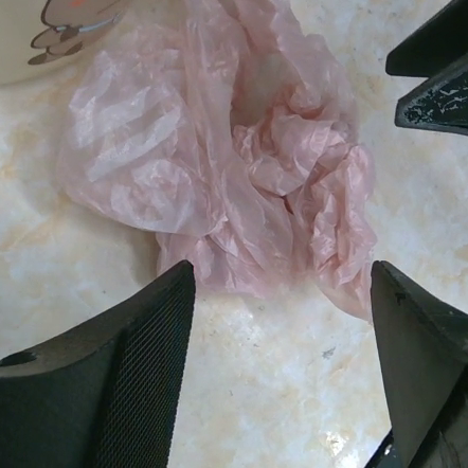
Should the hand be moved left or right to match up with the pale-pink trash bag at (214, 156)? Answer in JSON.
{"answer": "left"}
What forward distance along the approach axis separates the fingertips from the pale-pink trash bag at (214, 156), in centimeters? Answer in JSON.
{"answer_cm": 8.5}
